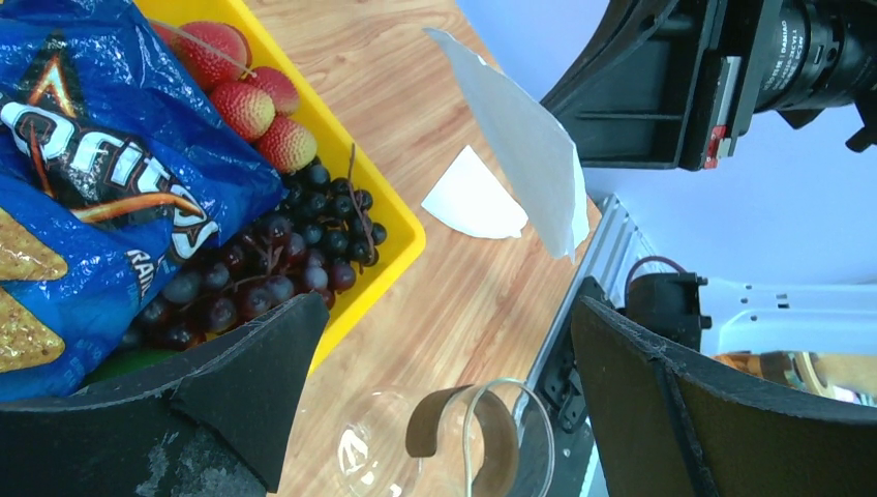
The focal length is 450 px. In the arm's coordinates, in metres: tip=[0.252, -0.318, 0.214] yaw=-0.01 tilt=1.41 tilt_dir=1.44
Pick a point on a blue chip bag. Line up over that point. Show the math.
Blue chip bag: at (135, 183)
Spot straight below the gripper: (254, 391)
Offset right in the image: about -0.096 m
Offset up in the image: about 0.060 m
Image right, in the arm's axes = (cos(yaw), sin(yaw)) = (cos(-0.01), sin(-0.01)) = (1.000, -0.010)
Image up, in the arm's axes = (-sin(yaw), cos(yaw)) = (0.010, 1.000)
Move = offset right * image right + offset up * image up = -0.096 * (1.000, -0.010) + 0.060 * (0.010, 1.000) = (-0.095, 0.061) m
Target = tip + move = (0.252, -0.318) + (-0.095, 0.061) = (0.157, -0.257) m
Length of the move = sqrt((-0.095)^2 + 0.061^2) = 0.113 m
Already lined up (within 0.02 m)? 0.113 >= 0.02, so no
